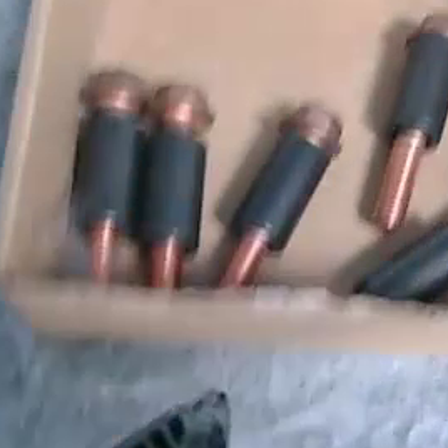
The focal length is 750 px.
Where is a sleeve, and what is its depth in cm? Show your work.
Pixel: (285, 189)
Edges: (255, 178), (307, 205)
Span in pixels = √((307 - 255)² + (205 - 178)²) = 59 px
True span ≈ 1.7 cm
Distance = focal length × true span / span in pixels = 750 × 1.7 / 59 = 21.6 cm
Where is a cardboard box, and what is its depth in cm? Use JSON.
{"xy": [323, 315], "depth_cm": 17.8}
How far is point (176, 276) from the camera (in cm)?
21.0
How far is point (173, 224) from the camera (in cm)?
20.7
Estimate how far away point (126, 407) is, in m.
0.20
